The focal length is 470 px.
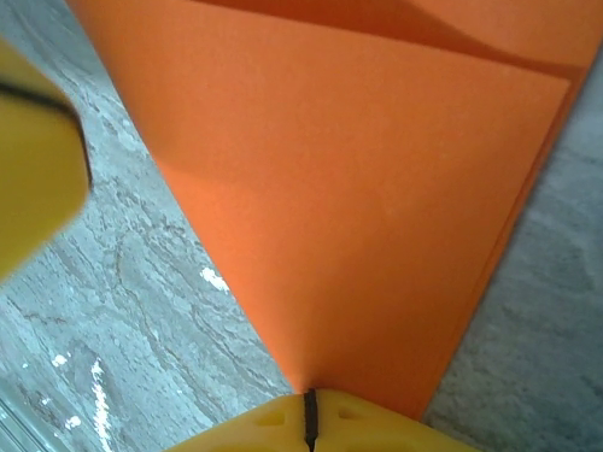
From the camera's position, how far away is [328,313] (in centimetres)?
8.1

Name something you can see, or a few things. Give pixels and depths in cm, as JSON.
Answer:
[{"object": "sheet", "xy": [380, 189], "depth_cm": 6.6}]

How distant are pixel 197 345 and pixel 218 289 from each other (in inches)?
0.85

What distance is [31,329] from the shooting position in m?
0.18

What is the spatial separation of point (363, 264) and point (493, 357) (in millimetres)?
23

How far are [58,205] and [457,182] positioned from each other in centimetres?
5.4

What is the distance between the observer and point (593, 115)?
50 mm

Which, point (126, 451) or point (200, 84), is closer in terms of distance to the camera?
point (200, 84)

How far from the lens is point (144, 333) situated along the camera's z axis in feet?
0.42

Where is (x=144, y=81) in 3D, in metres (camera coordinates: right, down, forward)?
(-0.030, -0.027, 0.090)

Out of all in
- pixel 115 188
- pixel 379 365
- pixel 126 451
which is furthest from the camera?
pixel 126 451

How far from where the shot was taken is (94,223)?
0.406 feet

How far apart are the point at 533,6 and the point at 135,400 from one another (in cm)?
14.8

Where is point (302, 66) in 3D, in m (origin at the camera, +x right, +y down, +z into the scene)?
(0.000, -0.023, 0.068)

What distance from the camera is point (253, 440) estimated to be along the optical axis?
70 mm

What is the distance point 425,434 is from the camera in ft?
0.23

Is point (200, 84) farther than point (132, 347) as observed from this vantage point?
No

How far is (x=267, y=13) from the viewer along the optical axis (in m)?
0.07
